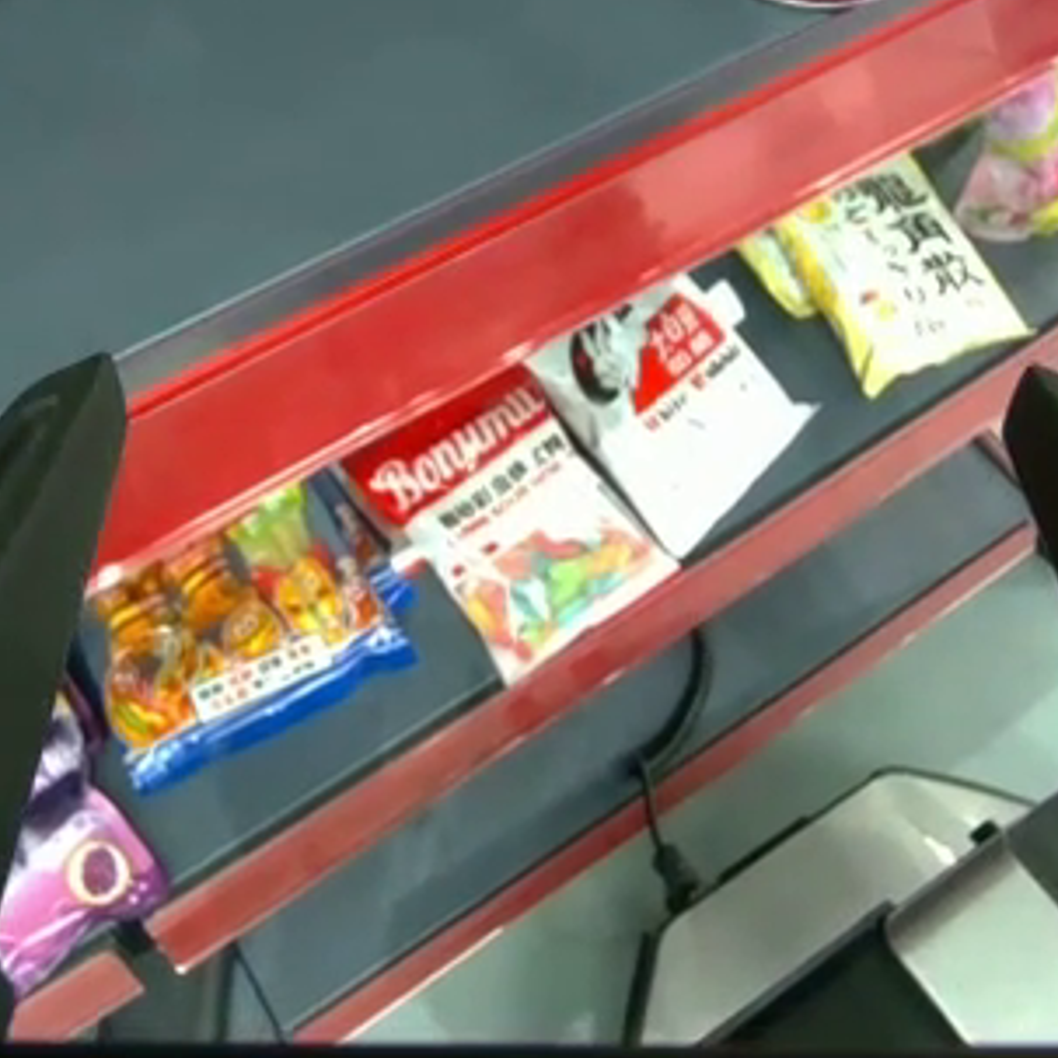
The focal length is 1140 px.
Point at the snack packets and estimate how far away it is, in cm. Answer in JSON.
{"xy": [525, 504], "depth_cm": 67.7}
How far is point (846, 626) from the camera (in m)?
1.126
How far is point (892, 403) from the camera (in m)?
0.758
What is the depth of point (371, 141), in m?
0.294
